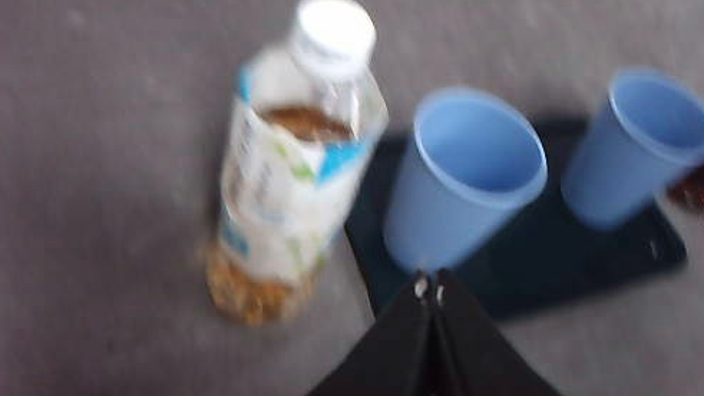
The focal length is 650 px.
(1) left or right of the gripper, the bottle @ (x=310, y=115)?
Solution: Left
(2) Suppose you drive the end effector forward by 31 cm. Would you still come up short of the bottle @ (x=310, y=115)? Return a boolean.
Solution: False
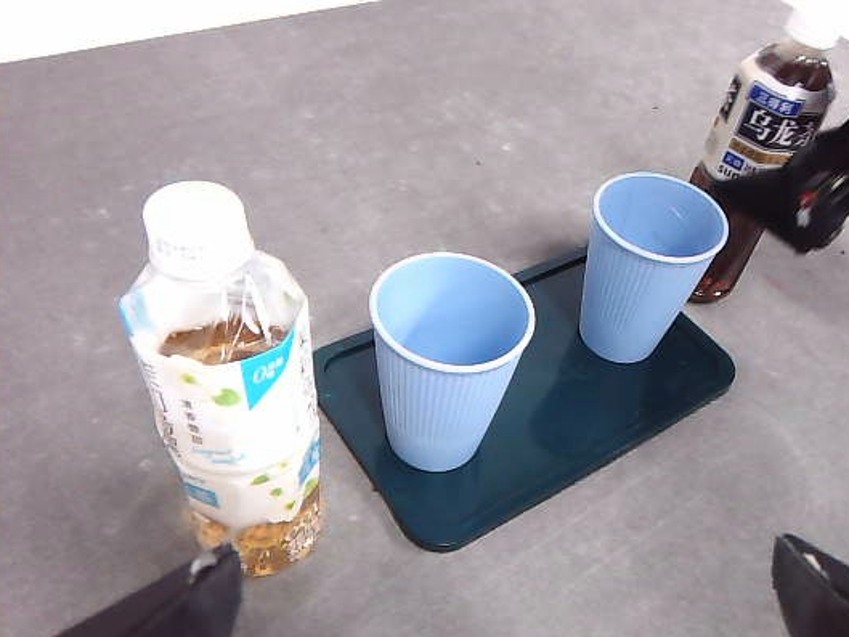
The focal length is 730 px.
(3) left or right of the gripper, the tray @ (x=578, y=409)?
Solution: Right
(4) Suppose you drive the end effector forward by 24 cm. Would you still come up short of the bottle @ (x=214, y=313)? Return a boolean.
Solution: False
